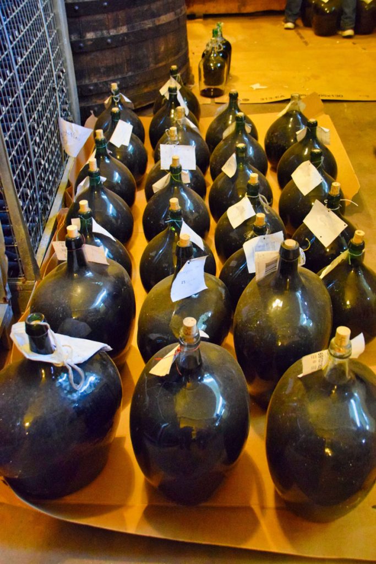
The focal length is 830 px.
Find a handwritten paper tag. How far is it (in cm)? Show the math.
Location: (324, 223)
Endpoints: (311, 207), (335, 238)
Apparent size = sqrt((335 - 311)^2 + (238 - 207)^2) = 39 px
Real size: about 12.9 cm
Distance from the camera = focal length * real size / apparent size = 830 * 12.9 / 39 = 274.5 cm
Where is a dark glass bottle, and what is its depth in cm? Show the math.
Location: (190, 419)
Endpoints: (179, 502), (194, 319)
Apparent size = sqrt((194 - 179)^2 + (502 - 319)^2) = 184 px
Real size: about 46.0 cm
Distance from the camera = focal length * real size / apparent size = 830 * 46.0 / 184 = 207.5 cm
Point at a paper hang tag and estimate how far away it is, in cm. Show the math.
Location: (61, 352)
Endpoints: (12, 339), (110, 350)
Apparent size = sqrt((110 - 12)^2 + (350 - 339)^2) = 99 px
Real size: about 25.3 cm
Distance from the camera = focal length * real size / apparent size = 830 * 25.3 / 99 = 212.1 cm
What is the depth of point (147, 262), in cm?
276.5
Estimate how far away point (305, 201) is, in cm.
313.0
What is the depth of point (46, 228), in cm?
337.3
